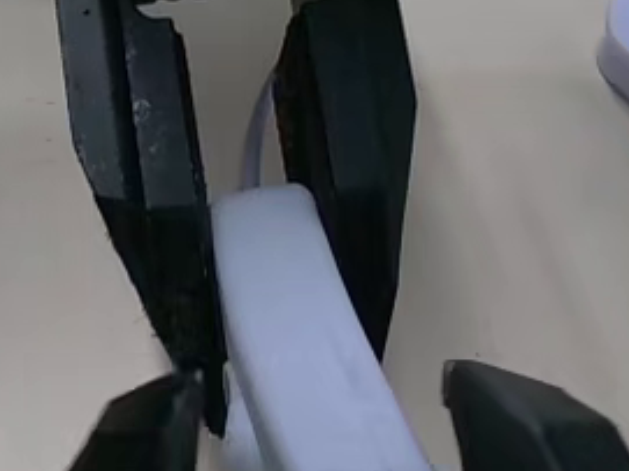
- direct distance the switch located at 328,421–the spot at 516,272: 11.6 cm.
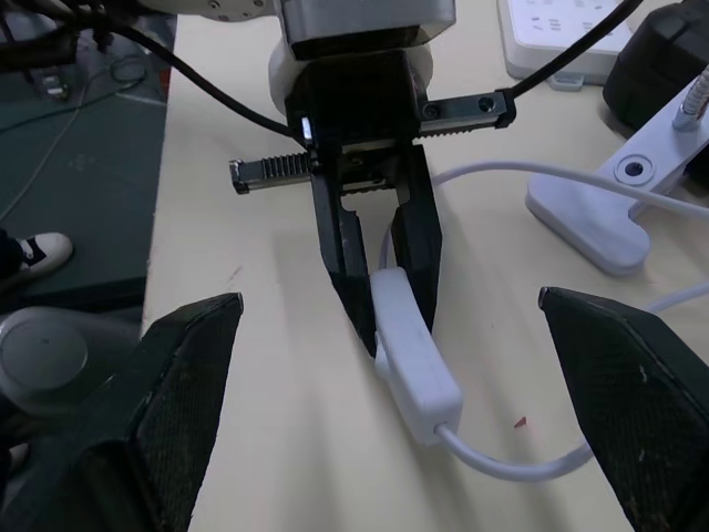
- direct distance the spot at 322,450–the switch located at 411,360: 8.4 cm.
